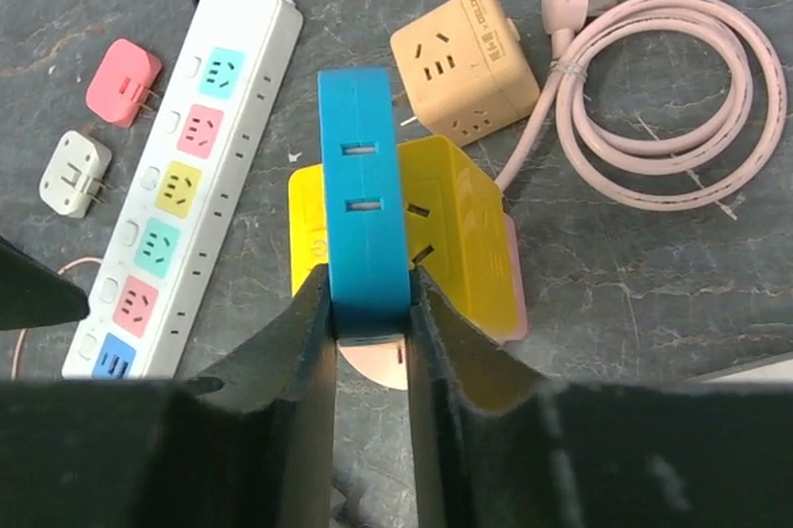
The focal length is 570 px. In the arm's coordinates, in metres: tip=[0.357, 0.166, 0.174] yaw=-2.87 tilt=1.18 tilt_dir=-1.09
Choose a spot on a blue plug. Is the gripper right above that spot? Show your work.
Blue plug: at (362, 197)
Going straight down, the gripper lands at: (373, 276)
Offset right in the picture: about 0.008 m
Offset up in the picture: about 0.015 m
Picture right, in the arm's axes = (cos(yaw), sin(yaw)) = (cos(-2.87), sin(-2.87)) = (-0.963, -0.268)
Picture up, in the arm's axes = (-sin(yaw), cos(yaw)) = (0.268, -0.963)
Move = offset right * picture right + offset up * picture up = 0.008 * (-0.963, -0.268) + 0.015 * (0.268, -0.963) = (-0.004, -0.017) m
Target = tip + move = (0.357, 0.166) + (-0.004, -0.017) = (0.353, 0.149) m
Length of the move = sqrt((-0.004)^2 + (-0.017)^2) = 0.017 m
Lined up (within 0.02 m)? 0.017 < 0.02, so yes
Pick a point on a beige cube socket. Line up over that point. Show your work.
Beige cube socket: at (457, 52)
Going straight down, the gripper lands at: (373, 276)
Offset right in the picture: about -0.010 m (as if seen from straight overhead; perspective puts the point's pixel right of the landing spot)
Offset up in the picture: about 0.123 m
Picture right, in the arm's axes = (cos(yaw), sin(yaw)) = (cos(-2.87), sin(-2.87)) = (-0.963, -0.268)
Picture up, in the arm's axes = (-sin(yaw), cos(yaw)) = (0.268, -0.963)
Move = offset right * picture right + offset up * picture up = -0.010 * (-0.963, -0.268) + 0.123 * (0.268, -0.963) = (0.043, -0.116) m
Target = tip + move = (0.357, 0.166) + (0.043, -0.116) = (0.400, 0.050) m
Length of the move = sqrt(0.043^2 + (-0.116)^2) = 0.124 m
Lined up before moving (within 0.02 m)? 0.124 >= 0.02, so no
